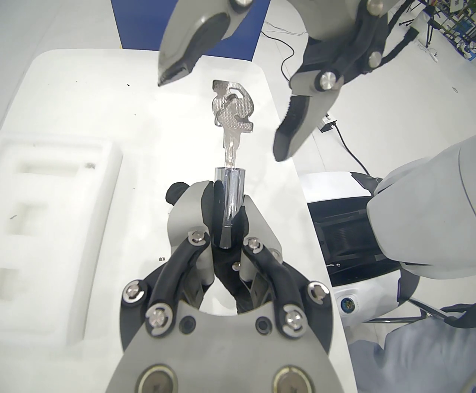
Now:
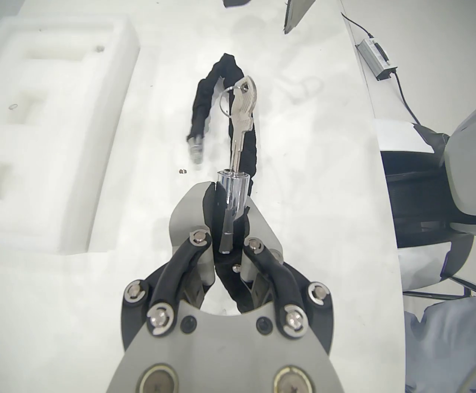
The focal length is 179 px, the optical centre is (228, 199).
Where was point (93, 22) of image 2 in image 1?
[83, 142]
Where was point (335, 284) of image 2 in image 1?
hidden
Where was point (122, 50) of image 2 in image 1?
[109, 167]
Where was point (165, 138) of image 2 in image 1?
[146, 232]
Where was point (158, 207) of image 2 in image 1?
hidden
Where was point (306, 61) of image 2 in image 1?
[252, 158]
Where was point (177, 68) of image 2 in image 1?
[154, 172]
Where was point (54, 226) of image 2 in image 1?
[61, 324]
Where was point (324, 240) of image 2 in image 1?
hidden
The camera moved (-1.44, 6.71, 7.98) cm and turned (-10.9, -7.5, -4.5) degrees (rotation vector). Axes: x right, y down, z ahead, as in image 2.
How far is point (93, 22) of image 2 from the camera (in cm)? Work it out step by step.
Match in image 1: (83, 142)
Lens distortion: too large to triangulate
Depth by eye ≈ 20.9 cm
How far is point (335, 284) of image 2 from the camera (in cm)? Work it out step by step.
Match in image 1: hidden, so can't triangulate
Depth by eye ≈ 21.8 cm
